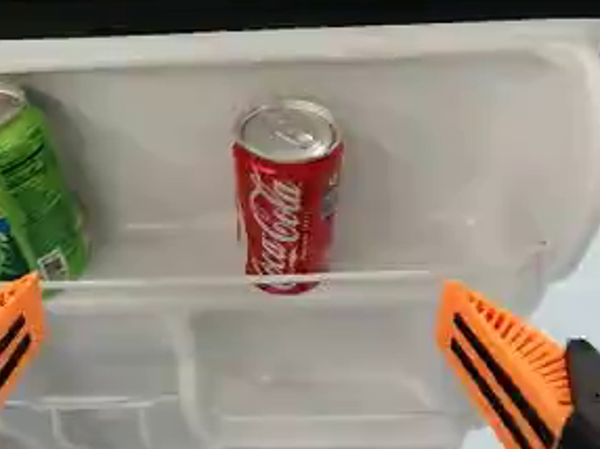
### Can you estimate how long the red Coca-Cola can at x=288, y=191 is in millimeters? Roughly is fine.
96 millimeters

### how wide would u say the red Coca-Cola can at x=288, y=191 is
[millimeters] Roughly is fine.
51 millimeters

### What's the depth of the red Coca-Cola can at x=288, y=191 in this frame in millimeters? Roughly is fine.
244 millimeters

